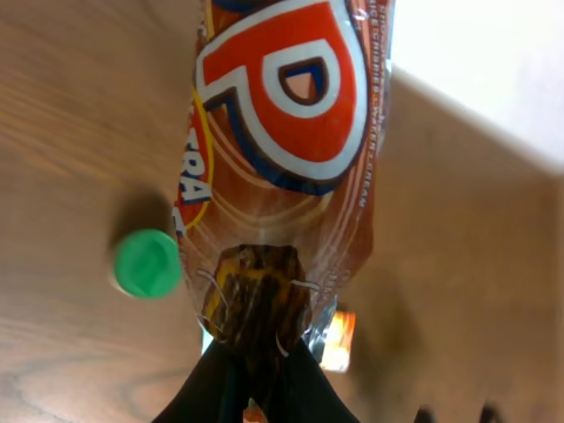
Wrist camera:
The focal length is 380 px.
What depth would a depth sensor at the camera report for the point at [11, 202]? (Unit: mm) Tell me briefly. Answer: Roughly 371 millimetres.
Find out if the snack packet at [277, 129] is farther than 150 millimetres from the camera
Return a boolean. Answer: false
